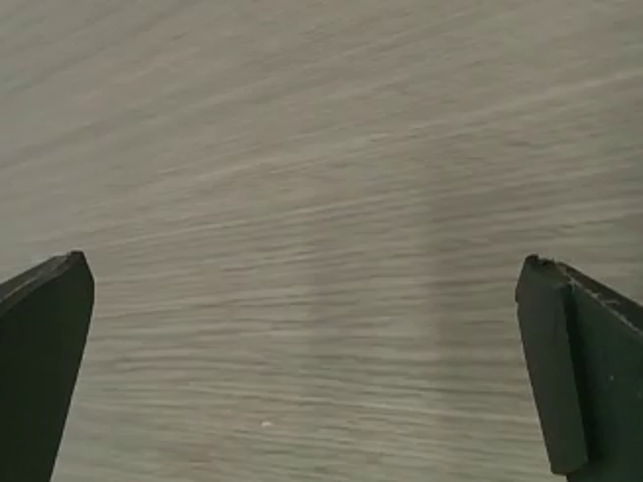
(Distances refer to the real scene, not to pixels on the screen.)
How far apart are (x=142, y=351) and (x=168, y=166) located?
0.248 feet

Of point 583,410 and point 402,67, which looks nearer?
point 583,410

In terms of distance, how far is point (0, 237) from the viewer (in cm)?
40.9

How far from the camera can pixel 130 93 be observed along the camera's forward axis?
1.111 ft

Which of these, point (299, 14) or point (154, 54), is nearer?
point (299, 14)

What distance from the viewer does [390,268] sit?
0.769 ft

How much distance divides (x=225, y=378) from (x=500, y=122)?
135 millimetres

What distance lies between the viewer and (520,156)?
208 mm

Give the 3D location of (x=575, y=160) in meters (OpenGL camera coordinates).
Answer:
(0.065, 0.021, -0.197)

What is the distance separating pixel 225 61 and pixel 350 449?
0.152m

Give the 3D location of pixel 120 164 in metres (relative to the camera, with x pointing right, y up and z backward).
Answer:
(-0.089, 0.034, -0.339)

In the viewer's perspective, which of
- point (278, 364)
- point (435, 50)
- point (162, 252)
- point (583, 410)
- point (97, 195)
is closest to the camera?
point (583, 410)

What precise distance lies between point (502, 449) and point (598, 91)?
9.6cm

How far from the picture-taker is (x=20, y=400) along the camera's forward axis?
120 millimetres

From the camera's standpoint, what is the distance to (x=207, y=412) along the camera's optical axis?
284mm

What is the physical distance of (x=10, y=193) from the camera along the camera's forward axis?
0.406 meters

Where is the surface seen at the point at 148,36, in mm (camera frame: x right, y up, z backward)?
(-77, 91, -335)

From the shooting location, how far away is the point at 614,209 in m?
0.190

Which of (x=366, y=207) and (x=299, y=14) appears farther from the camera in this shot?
(x=299, y=14)

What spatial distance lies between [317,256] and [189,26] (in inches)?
4.88

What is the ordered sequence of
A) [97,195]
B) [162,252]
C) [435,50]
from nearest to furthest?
1. [435,50]
2. [162,252]
3. [97,195]

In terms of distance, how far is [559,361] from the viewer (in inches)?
5.28

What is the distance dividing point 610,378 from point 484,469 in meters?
0.105
